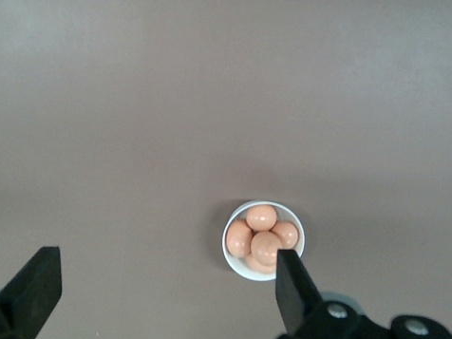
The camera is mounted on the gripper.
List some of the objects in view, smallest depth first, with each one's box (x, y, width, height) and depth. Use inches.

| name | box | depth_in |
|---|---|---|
| brown egg | [246, 204, 31, 27] | 20.4 |
| brown egg | [245, 254, 31, 19] | 20.5 |
| brown egg | [226, 219, 27, 38] | 20.6 |
| brown egg | [272, 221, 27, 28] | 20.7 |
| white bowl | [222, 200, 83, 81] | 20.9 |

